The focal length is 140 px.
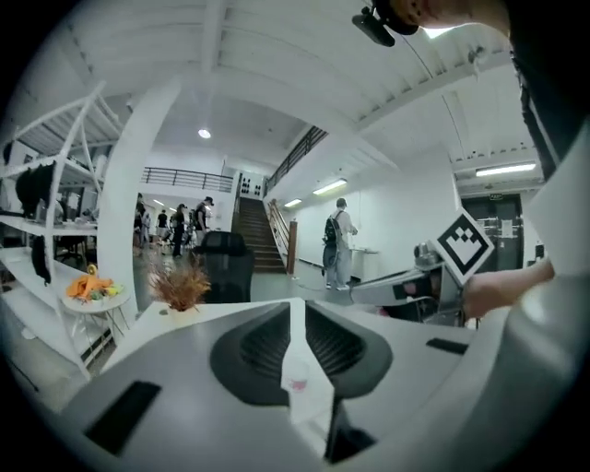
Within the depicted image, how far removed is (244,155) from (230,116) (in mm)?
2464

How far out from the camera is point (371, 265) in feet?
7.408

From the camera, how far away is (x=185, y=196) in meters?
4.879

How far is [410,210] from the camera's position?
2.031m

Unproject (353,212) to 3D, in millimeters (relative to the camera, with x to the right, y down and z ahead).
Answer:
(1406, -576, 3223)

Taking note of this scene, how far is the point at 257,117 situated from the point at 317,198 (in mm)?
3671

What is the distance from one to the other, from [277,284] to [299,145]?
3723 millimetres

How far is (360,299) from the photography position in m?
0.154

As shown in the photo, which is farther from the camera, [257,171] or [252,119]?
[257,171]

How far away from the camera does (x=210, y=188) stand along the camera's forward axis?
5.408m

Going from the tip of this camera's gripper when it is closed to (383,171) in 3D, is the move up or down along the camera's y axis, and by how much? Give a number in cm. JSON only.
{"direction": "up", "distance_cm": 141.7}

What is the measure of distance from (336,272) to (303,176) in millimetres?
2556

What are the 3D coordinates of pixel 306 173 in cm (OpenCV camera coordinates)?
(27.0, -157.6, 333.3)

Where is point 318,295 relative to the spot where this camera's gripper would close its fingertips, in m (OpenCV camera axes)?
(0.337, 0.852, 1.896)

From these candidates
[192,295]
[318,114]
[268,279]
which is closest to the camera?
[192,295]

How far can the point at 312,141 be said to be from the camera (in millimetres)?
3000

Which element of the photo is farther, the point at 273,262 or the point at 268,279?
the point at 273,262

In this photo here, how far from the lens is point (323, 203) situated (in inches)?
169.87

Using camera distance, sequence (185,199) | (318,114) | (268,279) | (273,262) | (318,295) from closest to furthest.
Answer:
(318,114) < (318,295) < (268,279) < (273,262) < (185,199)

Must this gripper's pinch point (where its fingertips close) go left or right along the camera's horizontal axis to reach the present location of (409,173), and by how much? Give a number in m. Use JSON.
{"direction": "right", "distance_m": 2.092}

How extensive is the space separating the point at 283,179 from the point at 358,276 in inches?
138.01

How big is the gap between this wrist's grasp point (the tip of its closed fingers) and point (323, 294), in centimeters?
217.7

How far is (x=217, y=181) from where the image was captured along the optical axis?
18.231 ft

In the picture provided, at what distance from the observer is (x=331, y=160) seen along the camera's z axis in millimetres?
2651

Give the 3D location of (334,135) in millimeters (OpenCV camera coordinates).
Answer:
(540, -1427, 1674)

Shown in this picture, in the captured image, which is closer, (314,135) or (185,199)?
(314,135)

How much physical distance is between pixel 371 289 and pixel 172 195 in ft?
23.414
